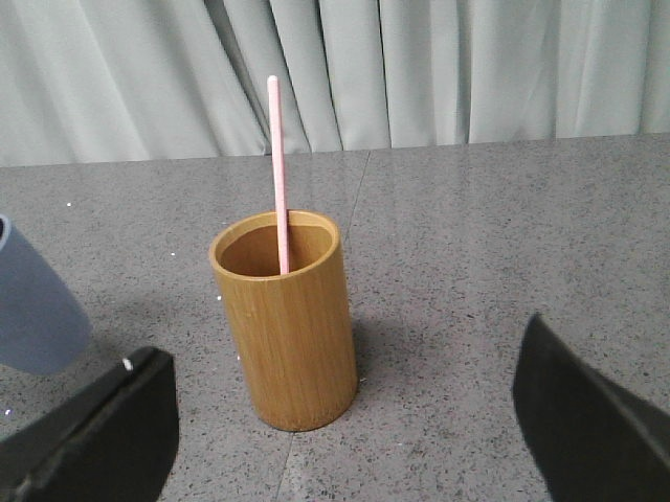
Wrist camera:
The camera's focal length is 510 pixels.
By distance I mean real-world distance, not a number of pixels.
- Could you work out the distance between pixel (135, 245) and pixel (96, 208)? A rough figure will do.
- about 6 in
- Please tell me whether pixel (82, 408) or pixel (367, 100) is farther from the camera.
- pixel (367, 100)
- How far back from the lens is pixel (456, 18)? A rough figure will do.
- about 26 in
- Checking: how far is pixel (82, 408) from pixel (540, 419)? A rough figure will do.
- about 3 in
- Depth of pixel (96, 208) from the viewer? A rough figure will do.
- about 28 in
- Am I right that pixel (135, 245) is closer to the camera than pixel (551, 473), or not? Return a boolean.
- false
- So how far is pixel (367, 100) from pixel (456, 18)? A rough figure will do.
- about 6 in
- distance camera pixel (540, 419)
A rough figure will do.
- about 4 in
